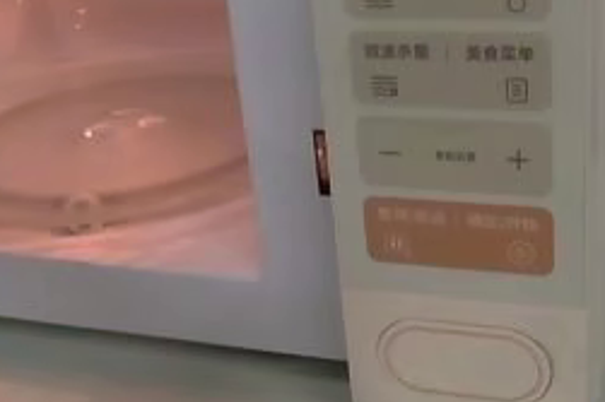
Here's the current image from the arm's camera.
The button at pixel (463, 362), length end to end? Approximately 5.7 cm
Depth estimate for the button at pixel (463, 362), please. Approximately 30.8 cm
